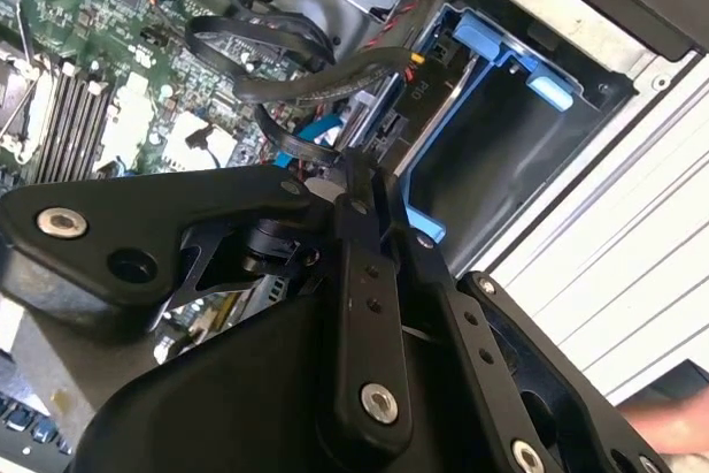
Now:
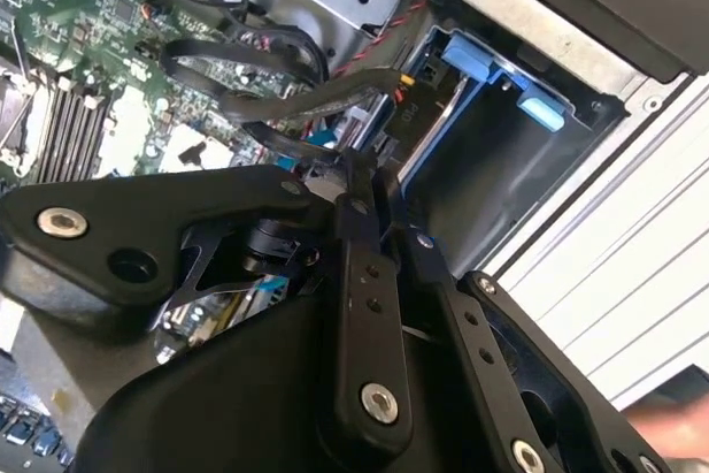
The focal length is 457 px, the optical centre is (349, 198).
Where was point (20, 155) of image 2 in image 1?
[21, 142]
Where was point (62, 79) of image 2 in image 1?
[66, 65]
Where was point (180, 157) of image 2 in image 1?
[187, 139]
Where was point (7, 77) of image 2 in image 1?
[10, 62]
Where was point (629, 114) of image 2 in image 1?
[637, 92]
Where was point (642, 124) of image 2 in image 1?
[651, 103]
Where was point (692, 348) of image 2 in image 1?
[688, 342]
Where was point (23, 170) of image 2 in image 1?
[25, 157]
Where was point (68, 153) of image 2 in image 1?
[71, 139]
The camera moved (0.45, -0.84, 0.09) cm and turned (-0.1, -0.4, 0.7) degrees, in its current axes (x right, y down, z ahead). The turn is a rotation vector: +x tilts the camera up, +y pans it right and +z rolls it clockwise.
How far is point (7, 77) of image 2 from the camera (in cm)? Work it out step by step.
Same point in image 1: (10, 62)
Lens distortion: small
With the camera's turn undone = (10, 62) rotated by (0.1, 0.4, -0.7) degrees = (13, 66)
Shift in y = 66 - 77 = -11 px
Pixels from centre = 66 - 198 = -132 px
Depth = (focal length × move down - pixels from centre × move ahead) / shift = (457 × (-0.84) - (-132) × 0.09) / (-11) = (-383.88 - (-11.88)) / (-11) = -372 / (-11) = 33.8 cm
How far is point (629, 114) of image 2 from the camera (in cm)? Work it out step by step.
Same point in image 1: (637, 92)
Lens distortion: small
With the camera's turn undone = (637, 92) rotated by (0.1, 0.4, -0.7) degrees = (640, 87)
Shift in y = 87 - 114 = -27 px
Pixels from centre = 87 - 198 = -111 px
Depth = (focal length × move down - pixels from centre × move ahead) / shift = (457 × (-0.84) - (-111) × 0.09) / (-27) = (-383.88 - (-9.99)) / (-27) = -373.89 / (-27) = 13.8 cm
